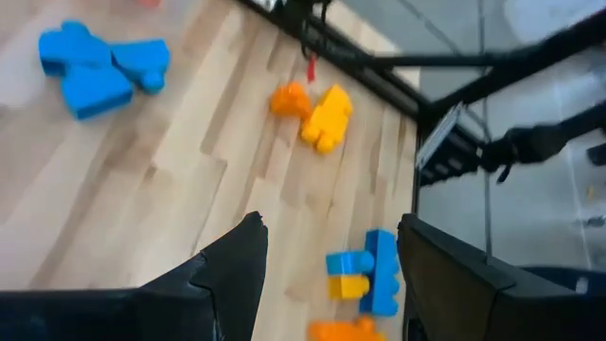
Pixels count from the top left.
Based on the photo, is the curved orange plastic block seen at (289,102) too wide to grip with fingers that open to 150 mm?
No.
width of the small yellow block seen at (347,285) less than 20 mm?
No.
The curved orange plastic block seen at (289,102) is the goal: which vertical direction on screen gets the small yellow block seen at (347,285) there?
Up.
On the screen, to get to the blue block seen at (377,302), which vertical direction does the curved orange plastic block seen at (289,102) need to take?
Down.
